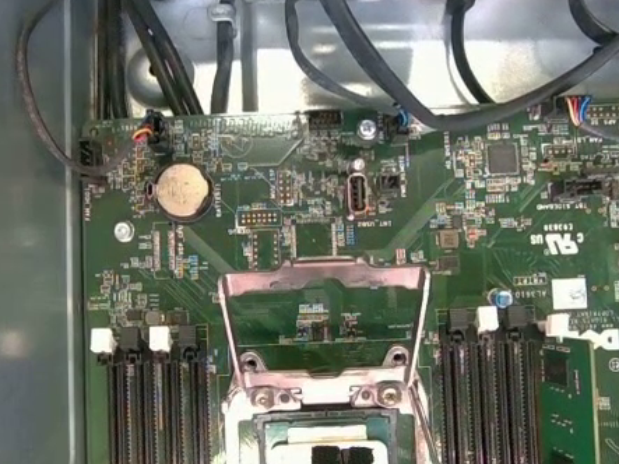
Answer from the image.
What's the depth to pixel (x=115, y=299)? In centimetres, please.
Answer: About 20.9 centimetres
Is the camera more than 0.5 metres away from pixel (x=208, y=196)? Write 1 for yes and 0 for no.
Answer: 0
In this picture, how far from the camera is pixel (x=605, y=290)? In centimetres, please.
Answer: About 20.9 centimetres
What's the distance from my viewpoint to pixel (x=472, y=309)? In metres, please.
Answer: About 0.208 metres
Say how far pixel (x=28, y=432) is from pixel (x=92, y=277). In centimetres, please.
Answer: About 6.1 centimetres
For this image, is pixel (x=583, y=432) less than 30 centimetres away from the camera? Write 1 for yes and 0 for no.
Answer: 1
